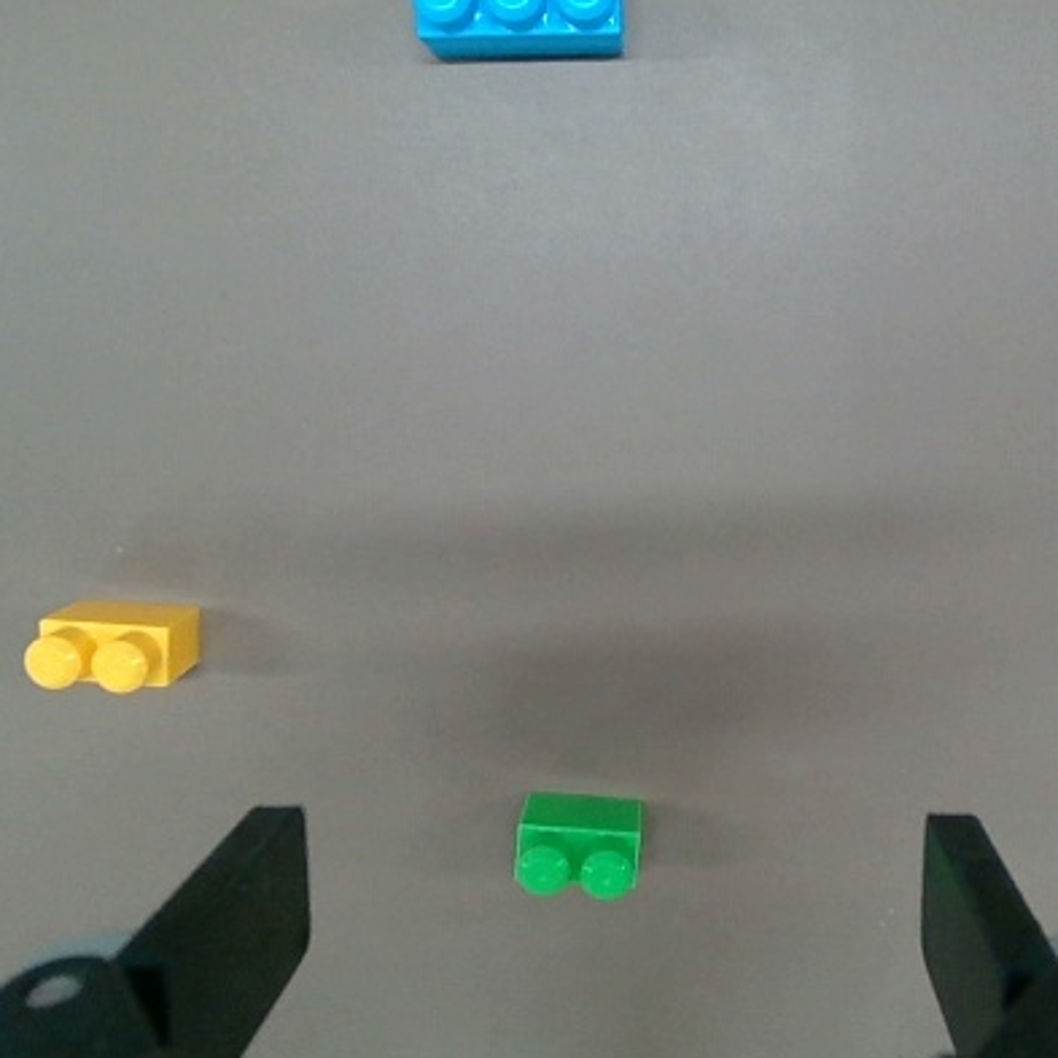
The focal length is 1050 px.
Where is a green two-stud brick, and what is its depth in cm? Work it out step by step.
Location: (582, 846)
Opposite edges: (515, 841), (641, 851)
Size in the image = sqrt((641 - 515)^2 + (851 - 841)^2) = 126 px
Real size ≈ 6.4 cm
Distance from the camera = focal length * real size / size in the image = 1050 * 6.4 / 126 = 53.3 cm
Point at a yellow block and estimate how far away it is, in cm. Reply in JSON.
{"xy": [114, 647], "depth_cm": 49.4}
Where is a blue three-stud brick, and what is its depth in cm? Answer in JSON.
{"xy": [518, 6], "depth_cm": 46.1}
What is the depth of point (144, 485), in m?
0.535
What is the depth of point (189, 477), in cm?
53.5
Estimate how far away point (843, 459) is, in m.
0.546
